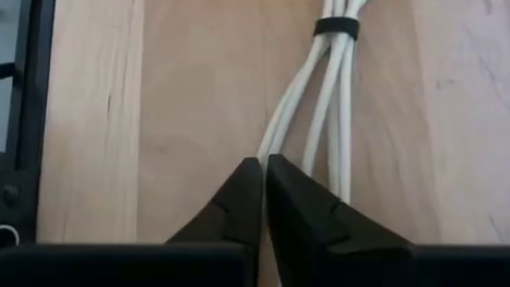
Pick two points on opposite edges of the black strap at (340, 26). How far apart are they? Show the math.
Physical size ≈ 1.4 cm
Edges: (316, 24), (358, 29)
Apparent size = √((358 − 316)² + (29 − 24)²) = 42 px
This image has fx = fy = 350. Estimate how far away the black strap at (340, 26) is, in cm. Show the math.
Distance from the camera = focal length × physical size / apparent size = 350 × 1.4 / 42 = 11.7 cm
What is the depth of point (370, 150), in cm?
11.1
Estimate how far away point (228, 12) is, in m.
0.129
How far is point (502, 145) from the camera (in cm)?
10.6
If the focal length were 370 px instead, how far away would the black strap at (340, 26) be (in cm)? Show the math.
Distance from the camera = focal length × physical size / apparent size = 370 × 1.4 / 42 = 12.3 cm
